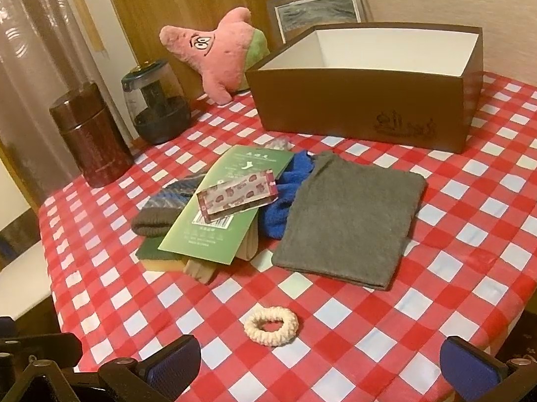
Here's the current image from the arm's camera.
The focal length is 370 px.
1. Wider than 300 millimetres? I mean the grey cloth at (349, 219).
nope
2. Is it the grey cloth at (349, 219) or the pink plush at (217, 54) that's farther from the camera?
the pink plush
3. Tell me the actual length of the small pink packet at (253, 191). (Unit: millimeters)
about 89 millimetres
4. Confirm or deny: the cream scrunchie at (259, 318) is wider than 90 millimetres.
nope
